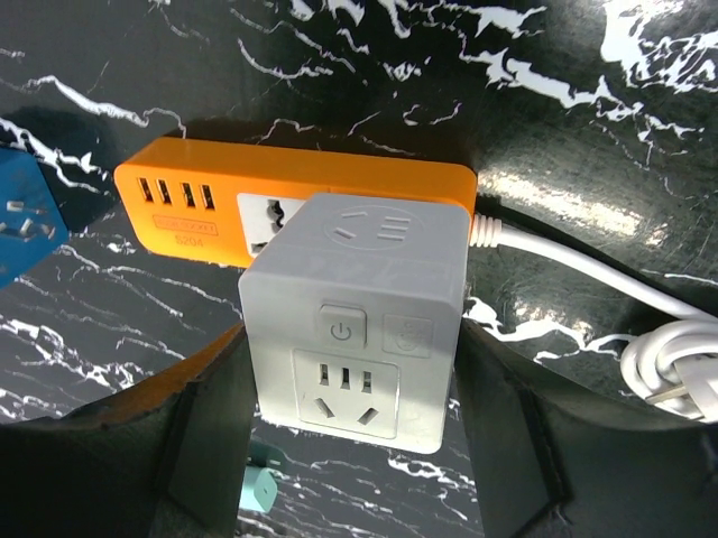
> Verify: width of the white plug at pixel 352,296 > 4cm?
yes
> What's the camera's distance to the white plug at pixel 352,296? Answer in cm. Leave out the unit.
11
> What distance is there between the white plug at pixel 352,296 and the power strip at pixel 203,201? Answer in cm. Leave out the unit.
11
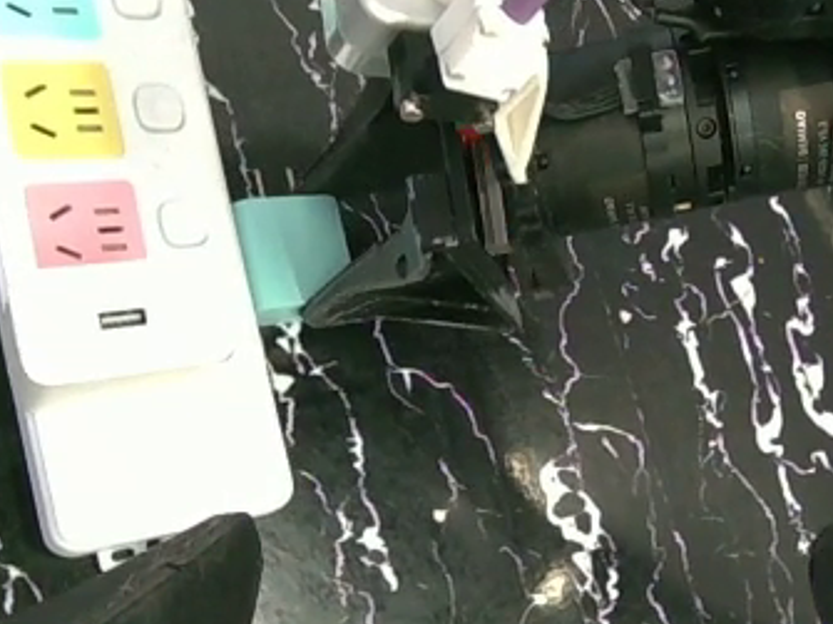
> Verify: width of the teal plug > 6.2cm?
no
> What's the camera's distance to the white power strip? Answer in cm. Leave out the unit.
32
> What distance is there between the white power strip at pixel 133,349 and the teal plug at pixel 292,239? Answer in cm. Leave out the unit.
7
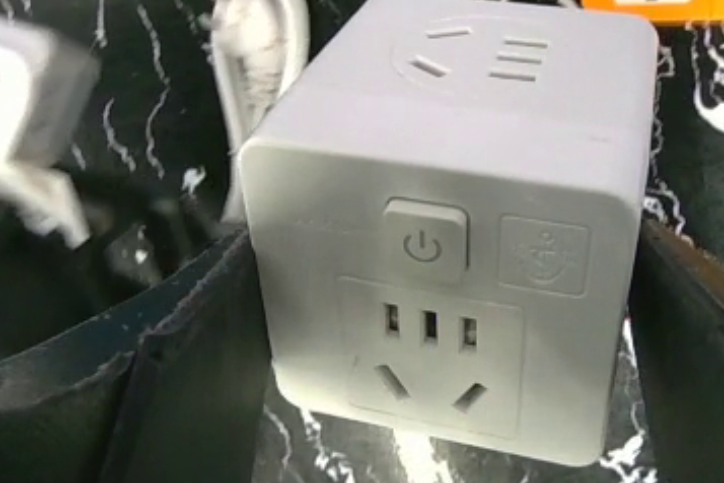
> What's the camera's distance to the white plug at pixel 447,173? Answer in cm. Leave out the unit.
11
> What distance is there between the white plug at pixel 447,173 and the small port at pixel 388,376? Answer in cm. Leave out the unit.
4
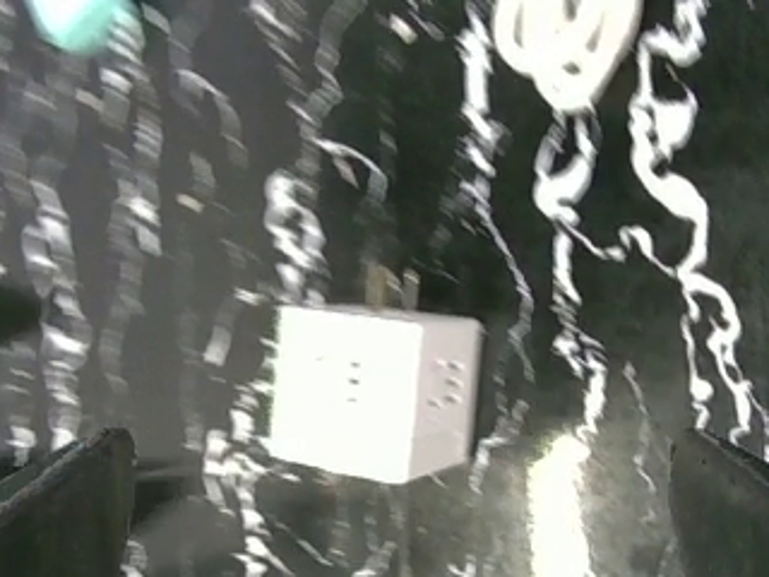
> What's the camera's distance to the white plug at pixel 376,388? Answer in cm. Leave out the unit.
34
